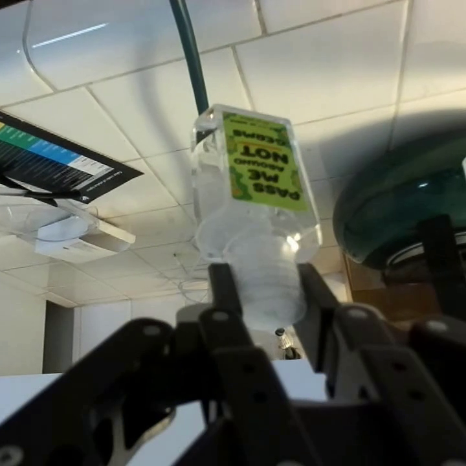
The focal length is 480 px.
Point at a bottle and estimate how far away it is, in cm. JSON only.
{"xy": [257, 232], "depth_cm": 16.7}
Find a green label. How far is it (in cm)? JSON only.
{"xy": [261, 154], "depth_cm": 18.4}
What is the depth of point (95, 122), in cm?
38.7
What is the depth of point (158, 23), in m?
0.302
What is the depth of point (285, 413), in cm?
8.4
